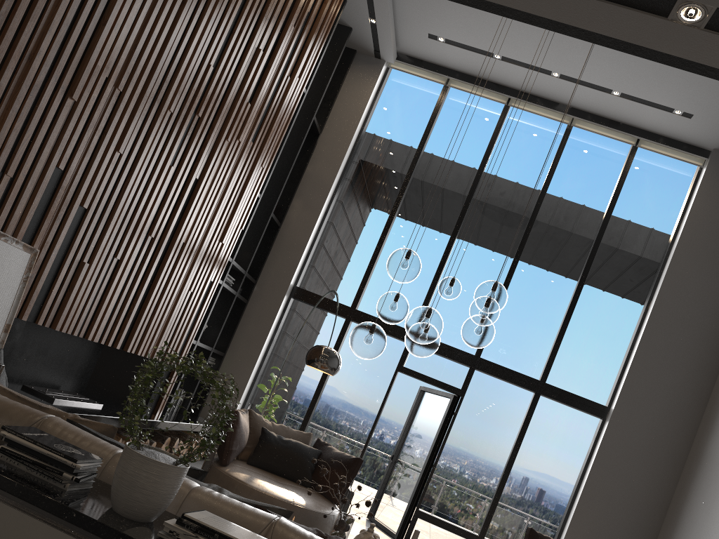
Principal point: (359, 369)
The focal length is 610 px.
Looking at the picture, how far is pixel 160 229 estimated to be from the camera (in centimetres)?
505

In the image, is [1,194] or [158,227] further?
[158,227]

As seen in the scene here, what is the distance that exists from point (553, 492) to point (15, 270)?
624 centimetres

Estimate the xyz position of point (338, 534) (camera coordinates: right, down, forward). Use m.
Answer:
(-0.14, 1.08, 4.02)

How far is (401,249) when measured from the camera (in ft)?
13.5

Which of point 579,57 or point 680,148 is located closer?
point 579,57

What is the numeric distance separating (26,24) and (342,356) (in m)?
5.36

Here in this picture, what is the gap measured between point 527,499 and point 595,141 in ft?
15.4

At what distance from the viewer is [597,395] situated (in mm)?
7616

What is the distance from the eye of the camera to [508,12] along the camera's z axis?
197 cm

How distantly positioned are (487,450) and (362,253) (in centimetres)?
305

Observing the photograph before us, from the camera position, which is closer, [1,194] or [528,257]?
[1,194]

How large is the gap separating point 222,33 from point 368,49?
378cm

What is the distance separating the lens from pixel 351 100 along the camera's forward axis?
8.17 meters

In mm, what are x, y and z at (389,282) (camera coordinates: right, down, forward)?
(393, -1147, 8098)

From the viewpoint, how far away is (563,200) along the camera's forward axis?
7956 millimetres

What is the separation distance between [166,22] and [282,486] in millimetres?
3722

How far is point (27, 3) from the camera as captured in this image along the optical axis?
3103 mm

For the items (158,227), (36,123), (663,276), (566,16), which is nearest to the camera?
(566,16)

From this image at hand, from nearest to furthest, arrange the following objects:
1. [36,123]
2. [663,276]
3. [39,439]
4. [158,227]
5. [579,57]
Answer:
[39,439] → [36,123] → [158,227] → [579,57] → [663,276]

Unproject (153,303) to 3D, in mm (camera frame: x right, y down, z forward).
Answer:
(-1819, -582, 5424)

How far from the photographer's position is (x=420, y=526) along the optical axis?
7653mm

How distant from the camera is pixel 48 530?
1806mm
